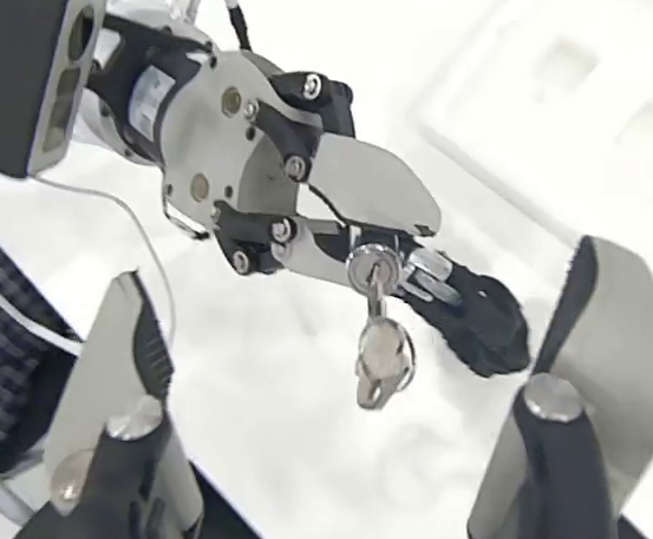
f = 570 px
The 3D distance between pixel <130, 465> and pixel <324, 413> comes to 423 mm.
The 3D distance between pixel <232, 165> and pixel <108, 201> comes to 414 mm.
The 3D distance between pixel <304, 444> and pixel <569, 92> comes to 369 mm.
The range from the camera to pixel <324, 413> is 493 mm.
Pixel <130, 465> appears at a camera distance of 83 mm.
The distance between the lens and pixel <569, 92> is 437 mm.
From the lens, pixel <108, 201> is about 598 mm away.
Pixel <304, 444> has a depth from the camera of 495 mm.
